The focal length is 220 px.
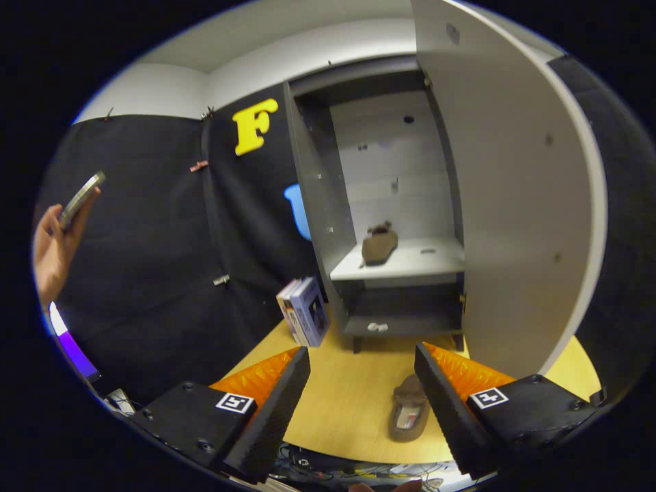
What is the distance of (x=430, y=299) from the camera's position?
62.9 cm

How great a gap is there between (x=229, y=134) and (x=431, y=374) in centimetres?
125.5

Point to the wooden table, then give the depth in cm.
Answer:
(342, 403), 44.5 cm

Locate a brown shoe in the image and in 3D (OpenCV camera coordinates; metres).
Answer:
(379, 244), at (0.128, -0.003, 0.547)

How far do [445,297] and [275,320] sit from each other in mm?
813

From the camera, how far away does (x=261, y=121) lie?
2.895 feet

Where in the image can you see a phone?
[82,198]

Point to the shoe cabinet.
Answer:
[391, 206]

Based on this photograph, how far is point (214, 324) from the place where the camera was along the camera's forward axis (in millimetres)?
916

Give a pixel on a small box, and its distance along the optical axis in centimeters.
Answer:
(304, 311), 68.1 centimeters

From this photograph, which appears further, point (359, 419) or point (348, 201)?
point (348, 201)

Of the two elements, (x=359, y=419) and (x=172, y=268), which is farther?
(x=172, y=268)

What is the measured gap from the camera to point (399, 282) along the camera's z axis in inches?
30.45

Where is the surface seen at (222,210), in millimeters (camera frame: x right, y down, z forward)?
(-513, -195, 986)

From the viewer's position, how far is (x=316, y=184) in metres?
0.554

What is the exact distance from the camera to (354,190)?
74.0 cm

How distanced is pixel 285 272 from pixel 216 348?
568 millimetres

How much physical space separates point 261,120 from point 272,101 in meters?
0.125

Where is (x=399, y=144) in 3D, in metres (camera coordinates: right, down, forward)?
(0.219, -0.385, 0.636)

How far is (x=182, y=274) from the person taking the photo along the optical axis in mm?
836

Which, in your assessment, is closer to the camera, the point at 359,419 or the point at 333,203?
the point at 359,419

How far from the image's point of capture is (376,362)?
576 mm
